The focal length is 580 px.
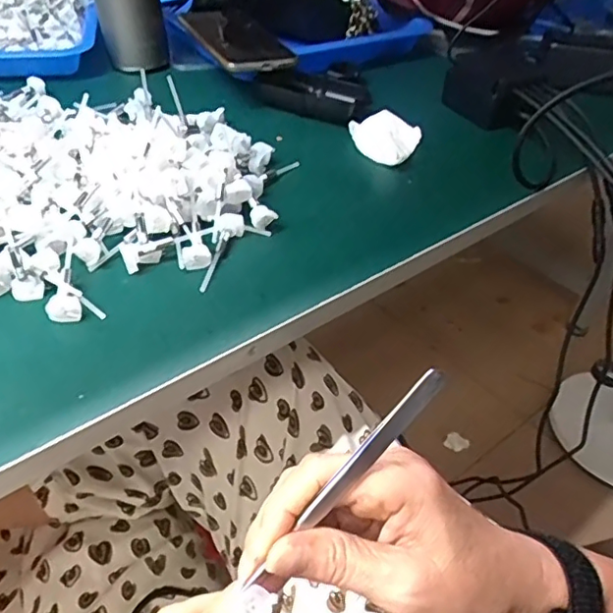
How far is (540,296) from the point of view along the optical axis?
1.326 metres

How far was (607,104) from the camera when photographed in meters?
0.658

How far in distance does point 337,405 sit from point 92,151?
0.270 metres

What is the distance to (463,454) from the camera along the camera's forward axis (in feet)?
3.593

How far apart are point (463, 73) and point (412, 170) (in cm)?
13.6

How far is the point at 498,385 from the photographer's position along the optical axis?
122.0cm

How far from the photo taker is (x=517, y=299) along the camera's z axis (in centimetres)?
135.2

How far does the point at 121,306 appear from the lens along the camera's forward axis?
362 mm

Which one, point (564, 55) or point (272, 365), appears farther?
point (564, 55)

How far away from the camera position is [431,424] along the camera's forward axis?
43.61 inches

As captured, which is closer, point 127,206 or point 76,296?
point 76,296

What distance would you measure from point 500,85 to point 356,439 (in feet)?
1.120

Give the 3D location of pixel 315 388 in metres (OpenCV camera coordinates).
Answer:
(0.007, 0.065, 0.460)

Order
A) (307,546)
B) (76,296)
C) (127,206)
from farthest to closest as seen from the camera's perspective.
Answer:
(127,206), (76,296), (307,546)

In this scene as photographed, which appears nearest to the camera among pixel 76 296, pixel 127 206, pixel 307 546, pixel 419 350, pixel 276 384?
pixel 307 546

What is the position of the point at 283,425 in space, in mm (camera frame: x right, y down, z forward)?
(-18, 91, 441)

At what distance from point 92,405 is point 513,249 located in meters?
1.201

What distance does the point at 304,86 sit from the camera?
0.598 metres

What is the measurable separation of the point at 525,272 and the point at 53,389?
3.987 ft

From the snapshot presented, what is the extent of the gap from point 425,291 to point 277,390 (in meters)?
1.078

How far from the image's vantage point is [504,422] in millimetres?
1159

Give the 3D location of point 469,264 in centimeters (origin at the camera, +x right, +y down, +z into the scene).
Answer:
(40.1, -10.3, 142.9)

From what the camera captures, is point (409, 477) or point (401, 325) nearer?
point (409, 477)
